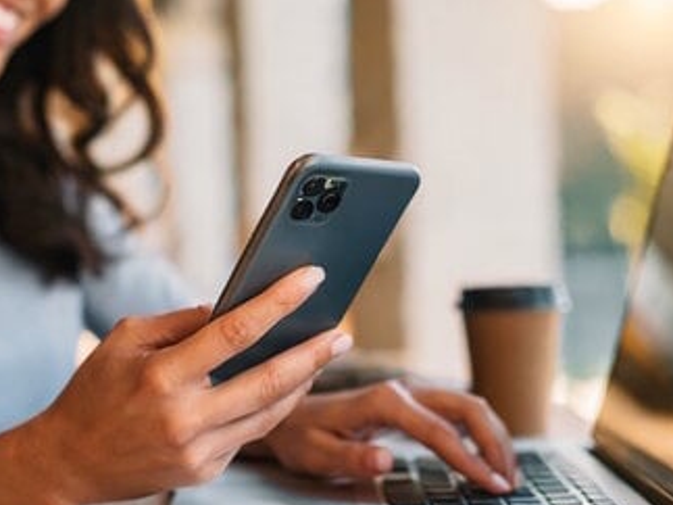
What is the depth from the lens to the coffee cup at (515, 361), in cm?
97.0
